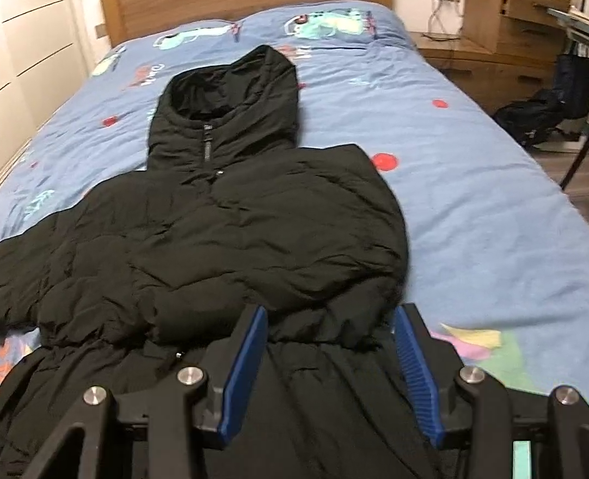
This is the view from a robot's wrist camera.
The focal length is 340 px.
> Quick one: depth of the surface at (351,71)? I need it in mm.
854
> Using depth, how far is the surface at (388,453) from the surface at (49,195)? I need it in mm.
773
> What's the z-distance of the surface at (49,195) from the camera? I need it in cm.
59.6
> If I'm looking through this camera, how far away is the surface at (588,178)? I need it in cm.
115.7
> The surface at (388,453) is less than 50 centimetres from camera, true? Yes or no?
yes
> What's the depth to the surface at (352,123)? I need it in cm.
63.4
